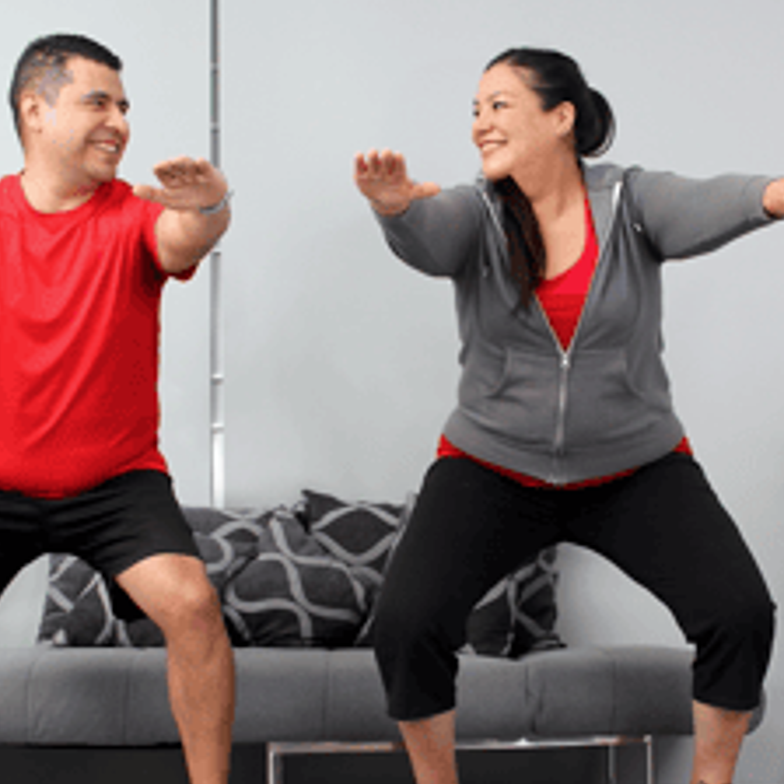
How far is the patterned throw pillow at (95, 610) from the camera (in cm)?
311.7
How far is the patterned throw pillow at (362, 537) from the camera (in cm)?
325.6
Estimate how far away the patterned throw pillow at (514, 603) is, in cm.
321.1
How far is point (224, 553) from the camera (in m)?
3.19
